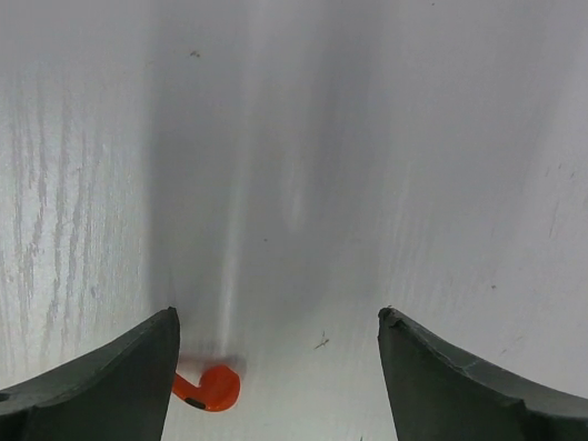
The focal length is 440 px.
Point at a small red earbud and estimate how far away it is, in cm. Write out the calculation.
Location: (215, 394)
Edge pixels: (178, 396), (239, 384)
Size in the image = √((239 − 178)² + (396 − 384)²) = 62 px
Actual size ≈ 2.2 cm
Depth = focal length × actual size ÷ size in the image = 440 × 2.2 ÷ 62 = 15.6 cm
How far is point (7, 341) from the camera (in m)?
0.146
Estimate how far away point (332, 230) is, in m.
0.153
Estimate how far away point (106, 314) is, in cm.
14.9
